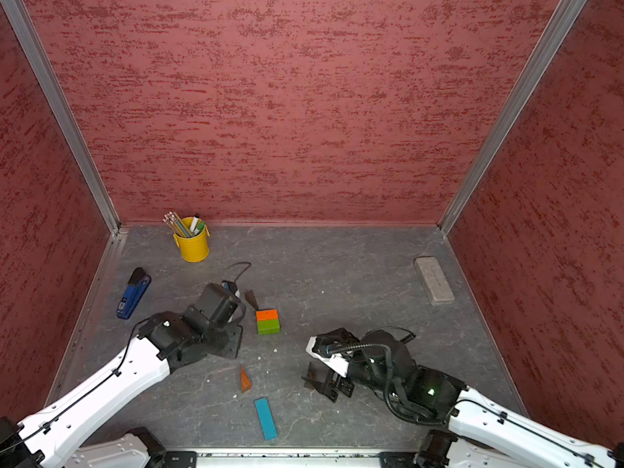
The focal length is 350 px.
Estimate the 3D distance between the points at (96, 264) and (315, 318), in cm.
75.3
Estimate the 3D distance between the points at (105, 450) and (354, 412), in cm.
55.4
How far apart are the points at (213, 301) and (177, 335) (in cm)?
8.4
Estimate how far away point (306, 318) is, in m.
1.003
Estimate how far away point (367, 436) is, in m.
0.807
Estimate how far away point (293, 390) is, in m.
0.868
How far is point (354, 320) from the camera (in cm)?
100.5
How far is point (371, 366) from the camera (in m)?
0.596
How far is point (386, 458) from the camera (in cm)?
76.9
